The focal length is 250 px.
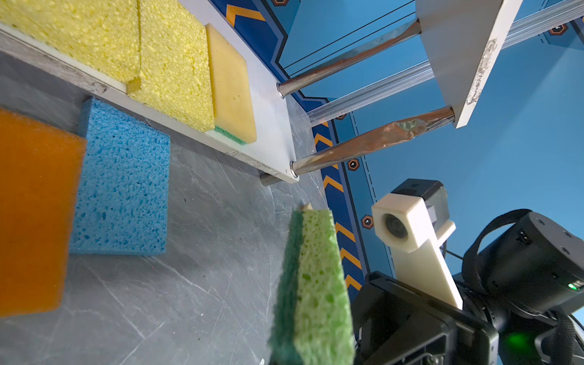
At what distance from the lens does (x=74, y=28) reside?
0.159 metres

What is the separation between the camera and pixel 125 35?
191 mm

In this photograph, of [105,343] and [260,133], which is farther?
[260,133]

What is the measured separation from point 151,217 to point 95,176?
0.055 m

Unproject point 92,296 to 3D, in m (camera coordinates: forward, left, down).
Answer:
(0.203, 0.151, 0.081)

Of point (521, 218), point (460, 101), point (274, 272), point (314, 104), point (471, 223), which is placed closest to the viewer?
point (521, 218)

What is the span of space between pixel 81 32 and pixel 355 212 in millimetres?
804

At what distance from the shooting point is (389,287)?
0.197 metres

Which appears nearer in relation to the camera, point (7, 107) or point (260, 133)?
point (7, 107)

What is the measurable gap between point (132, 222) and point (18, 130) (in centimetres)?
9.2

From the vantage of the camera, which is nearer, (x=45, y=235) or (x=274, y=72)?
(x=45, y=235)

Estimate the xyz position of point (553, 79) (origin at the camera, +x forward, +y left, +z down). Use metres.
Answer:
(0.675, -0.750, -0.275)

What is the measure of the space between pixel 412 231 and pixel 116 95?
230 millimetres

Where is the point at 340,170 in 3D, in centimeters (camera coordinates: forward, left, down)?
(91.3, -18.0, -4.0)

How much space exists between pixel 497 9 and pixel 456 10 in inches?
3.56

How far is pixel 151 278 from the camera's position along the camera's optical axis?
0.804 feet

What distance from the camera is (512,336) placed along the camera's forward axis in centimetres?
21.0

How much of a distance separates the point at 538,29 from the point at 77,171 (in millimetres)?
1103

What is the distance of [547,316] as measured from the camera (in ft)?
0.644

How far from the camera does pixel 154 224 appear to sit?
245mm

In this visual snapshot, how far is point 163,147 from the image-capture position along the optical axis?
278mm

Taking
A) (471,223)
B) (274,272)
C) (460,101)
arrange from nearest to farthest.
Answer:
(460,101)
(274,272)
(471,223)

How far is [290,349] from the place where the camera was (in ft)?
0.212
